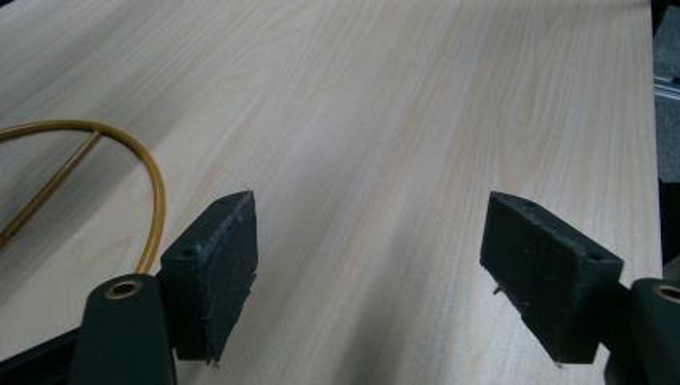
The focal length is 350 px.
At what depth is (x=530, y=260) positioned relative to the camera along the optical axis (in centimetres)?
8.0

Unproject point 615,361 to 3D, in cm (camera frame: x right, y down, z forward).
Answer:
(5.1, 3.1, 6.4)

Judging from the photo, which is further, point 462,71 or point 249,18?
point 249,18

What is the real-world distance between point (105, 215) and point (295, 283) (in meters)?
0.108

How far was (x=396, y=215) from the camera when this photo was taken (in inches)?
6.92

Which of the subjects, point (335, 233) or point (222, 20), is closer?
point (335, 233)

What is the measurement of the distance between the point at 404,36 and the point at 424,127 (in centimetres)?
8.7

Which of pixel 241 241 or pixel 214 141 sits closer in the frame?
pixel 241 241

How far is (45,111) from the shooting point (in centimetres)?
22.1

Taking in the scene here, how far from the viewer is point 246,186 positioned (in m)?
0.187

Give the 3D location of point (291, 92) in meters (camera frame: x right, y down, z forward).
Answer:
(-0.032, -0.065, 0.224)

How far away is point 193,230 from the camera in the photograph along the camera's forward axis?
7.8cm

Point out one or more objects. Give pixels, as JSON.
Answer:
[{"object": "gold ring", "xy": [156, 183]}]

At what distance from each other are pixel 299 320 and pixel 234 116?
5.08 inches

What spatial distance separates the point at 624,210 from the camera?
17.4cm

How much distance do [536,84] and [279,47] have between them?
17.4 cm

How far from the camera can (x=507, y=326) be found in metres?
0.147

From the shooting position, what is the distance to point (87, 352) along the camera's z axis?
5.2 cm
